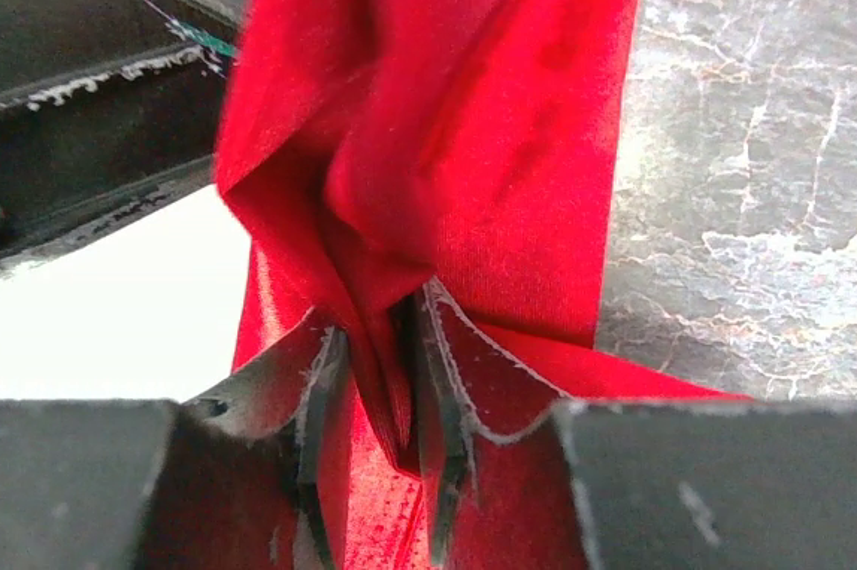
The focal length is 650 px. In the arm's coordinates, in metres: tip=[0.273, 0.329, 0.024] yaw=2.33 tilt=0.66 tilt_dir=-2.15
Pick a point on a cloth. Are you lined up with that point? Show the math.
Cloth: at (485, 138)
Where the gripper would land if it went straight down: (385, 286)
Error right in the image ≈ 0.021 m
Error up in the image ≈ 0.034 m
Image right, in the arm's axes = (cos(yaw), sin(yaw)) = (cos(2.33), sin(2.33)) = (-0.688, 0.725)
Image up, in the arm's axes = (-sin(yaw), cos(yaw)) = (-0.725, -0.688)
Move = error right * image right + error up * image up = 0.021 * (-0.688, 0.725) + 0.034 * (-0.725, -0.688) = (-0.039, -0.008) m
Goal = tip + move = (0.273, 0.329) + (-0.039, -0.008) = (0.234, 0.321) m
Length of the move = sqrt((-0.039)^2 + (-0.008)^2) = 0.040 m
Lined up (within 0.02 m)? 0.040 >= 0.02, so no
